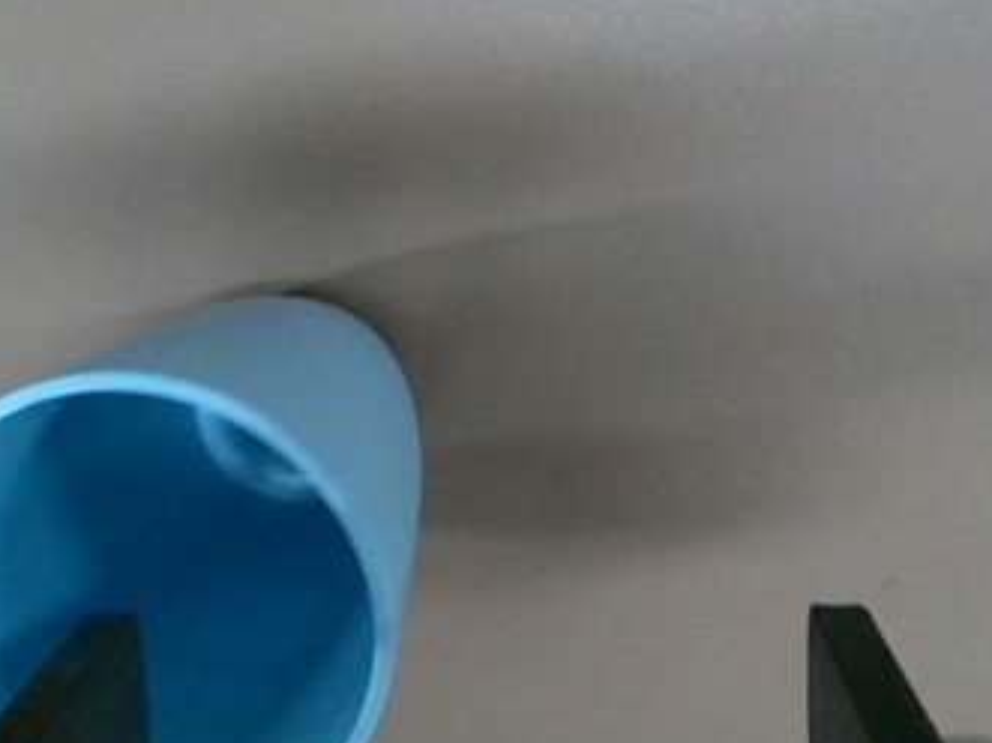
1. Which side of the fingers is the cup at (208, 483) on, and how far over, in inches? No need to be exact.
3 inches left
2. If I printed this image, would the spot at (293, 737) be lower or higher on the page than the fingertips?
lower
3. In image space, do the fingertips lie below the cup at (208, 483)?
yes
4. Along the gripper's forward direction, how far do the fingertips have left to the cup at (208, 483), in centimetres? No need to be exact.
10 centimetres
